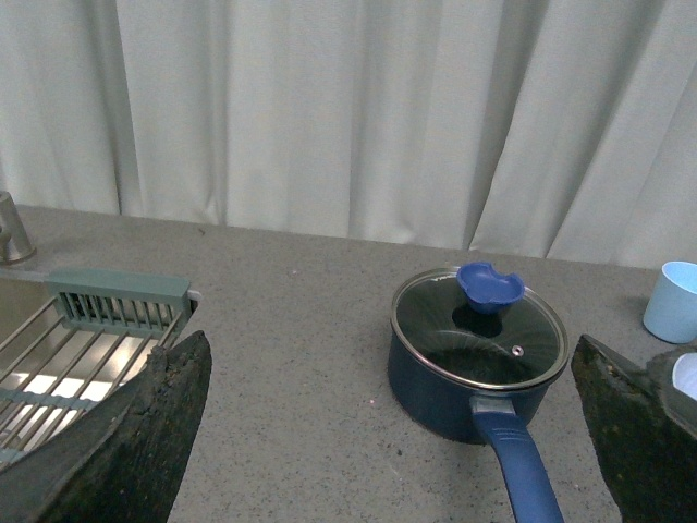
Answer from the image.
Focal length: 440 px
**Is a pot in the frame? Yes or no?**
Yes.

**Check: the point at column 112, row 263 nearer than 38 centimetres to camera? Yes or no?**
No.

